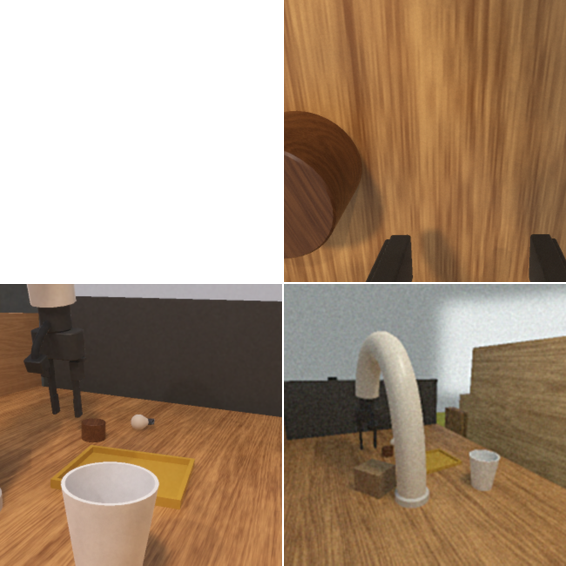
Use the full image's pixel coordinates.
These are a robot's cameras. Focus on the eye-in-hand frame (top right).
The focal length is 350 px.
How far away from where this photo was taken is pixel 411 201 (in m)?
0.156

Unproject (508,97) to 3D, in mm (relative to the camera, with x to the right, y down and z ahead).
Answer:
(32, -17, 133)

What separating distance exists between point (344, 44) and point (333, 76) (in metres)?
0.013

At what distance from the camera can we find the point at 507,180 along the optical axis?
0.482ft

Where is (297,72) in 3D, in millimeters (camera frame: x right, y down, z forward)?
(-47, -26, 139)

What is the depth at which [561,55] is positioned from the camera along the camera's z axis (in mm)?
124

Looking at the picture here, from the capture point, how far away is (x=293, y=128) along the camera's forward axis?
129 mm

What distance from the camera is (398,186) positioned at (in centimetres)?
15.4

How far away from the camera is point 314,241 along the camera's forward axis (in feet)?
0.418

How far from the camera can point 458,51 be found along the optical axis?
0.420ft

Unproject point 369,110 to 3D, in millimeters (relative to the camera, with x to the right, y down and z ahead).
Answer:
(-21, -12, 141)

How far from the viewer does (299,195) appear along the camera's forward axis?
0.120 m

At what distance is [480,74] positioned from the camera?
13.0cm
